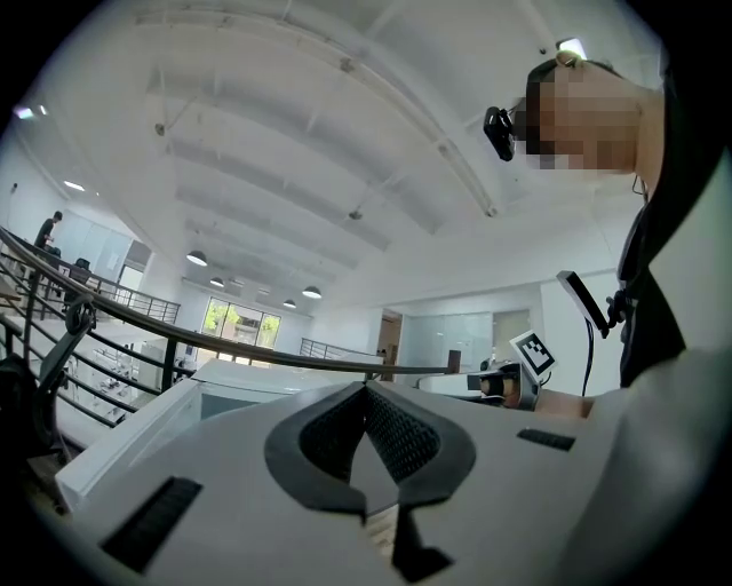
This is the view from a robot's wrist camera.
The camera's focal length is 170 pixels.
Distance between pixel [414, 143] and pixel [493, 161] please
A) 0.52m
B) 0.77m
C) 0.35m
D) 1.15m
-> D
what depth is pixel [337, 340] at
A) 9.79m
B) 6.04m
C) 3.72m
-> B
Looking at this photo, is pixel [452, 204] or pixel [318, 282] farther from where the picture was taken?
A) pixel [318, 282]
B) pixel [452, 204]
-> A
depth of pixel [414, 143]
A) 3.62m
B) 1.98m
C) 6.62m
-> B
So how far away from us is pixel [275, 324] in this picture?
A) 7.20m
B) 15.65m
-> A
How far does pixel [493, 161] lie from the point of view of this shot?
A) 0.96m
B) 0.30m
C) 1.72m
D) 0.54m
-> C
